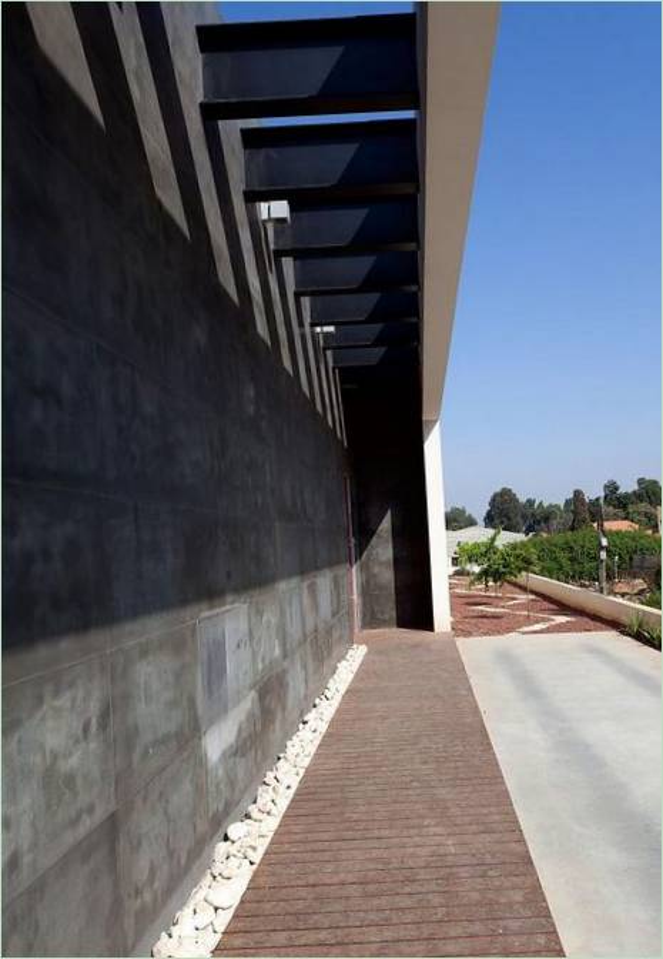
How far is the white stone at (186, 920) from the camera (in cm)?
326.3
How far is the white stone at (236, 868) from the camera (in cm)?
386.0
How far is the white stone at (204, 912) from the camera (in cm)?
335.0
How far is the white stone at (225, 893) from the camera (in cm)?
356.4
